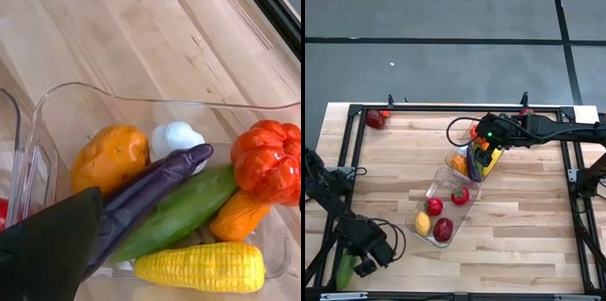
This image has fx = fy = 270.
> From the wrist camera, does the orange pumpkin at 278,160 show up left or right of the gripper?
right
> How far to go forward till I'm level with the orange pumpkin at 278,160 (cm)?
11.3
> The eggplant at 150,196 — how far ahead of the fingertips along the approach axis (cm)?
10.0
